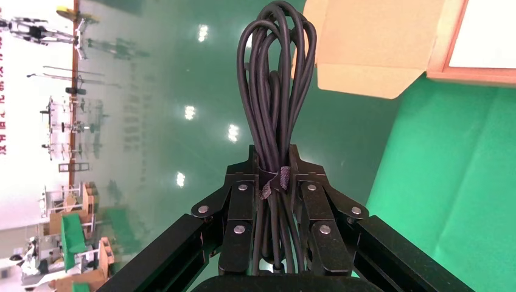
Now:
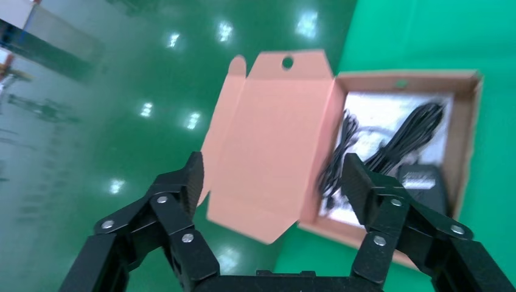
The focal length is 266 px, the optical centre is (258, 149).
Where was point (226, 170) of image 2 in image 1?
[330, 38]
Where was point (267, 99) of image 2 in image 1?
out of view
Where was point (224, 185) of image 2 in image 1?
[330, 55]
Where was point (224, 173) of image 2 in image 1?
[328, 42]
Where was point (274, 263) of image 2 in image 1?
[392, 124]
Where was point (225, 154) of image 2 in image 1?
[327, 22]
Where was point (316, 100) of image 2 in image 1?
out of view
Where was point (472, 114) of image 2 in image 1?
out of view
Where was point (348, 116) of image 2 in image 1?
out of view
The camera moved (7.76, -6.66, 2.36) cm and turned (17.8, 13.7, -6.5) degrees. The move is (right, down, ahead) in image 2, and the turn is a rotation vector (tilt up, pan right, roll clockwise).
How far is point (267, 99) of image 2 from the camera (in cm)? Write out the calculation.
Match in image 1: out of view, so can't triangulate
Depth by eye ≈ 46.9 cm
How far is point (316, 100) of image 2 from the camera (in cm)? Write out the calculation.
Match in image 1: out of view, so can't triangulate
Depth by eye ≈ 41.6 cm
